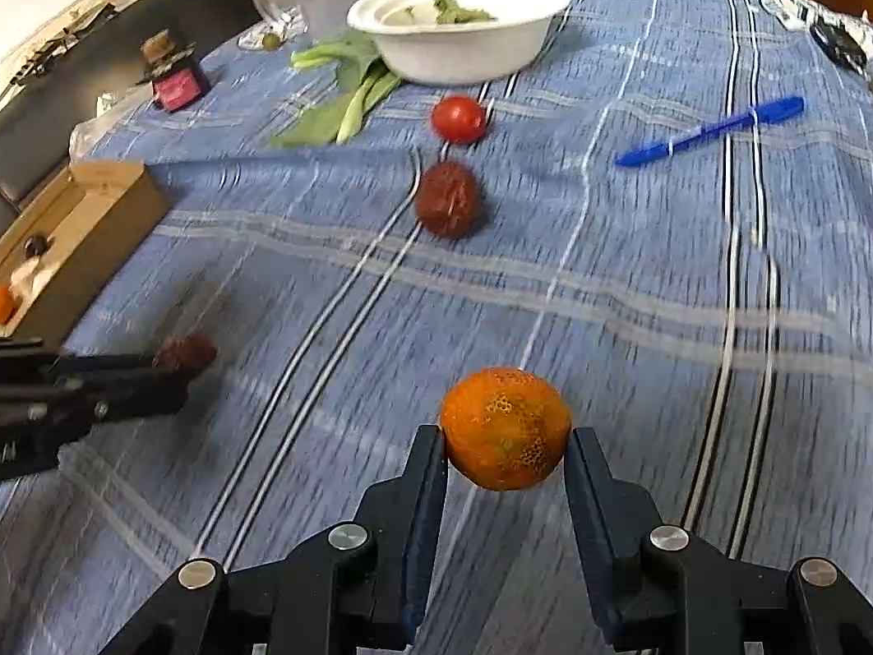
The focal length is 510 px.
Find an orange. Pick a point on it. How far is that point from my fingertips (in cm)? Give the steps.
Where the fingertips would meet: at (503, 447), depth ≈ 12.9 cm
Orange: at (505, 426), depth ≈ 11.1 cm
Forward = object depth - fingertip depth = 11.1 - 12.9 = -1.8 cm
Right of the fingertips ≈ 0.0 cm
Down from the fingertips ≈ -1.0 cm
Straight-line distance = √(forward² + right² + down²) = √((-1.8)² + 0.0² + (-1.0)²) = 2.1 cm
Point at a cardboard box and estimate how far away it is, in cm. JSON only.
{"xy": [98, 196], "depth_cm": 35.0}
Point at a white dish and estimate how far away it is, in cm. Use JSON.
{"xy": [445, 55], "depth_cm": 27.9}
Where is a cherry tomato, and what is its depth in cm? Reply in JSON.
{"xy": [459, 118], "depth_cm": 25.3}
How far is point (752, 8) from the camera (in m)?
0.340
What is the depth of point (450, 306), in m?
0.194
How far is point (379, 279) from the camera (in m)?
0.210
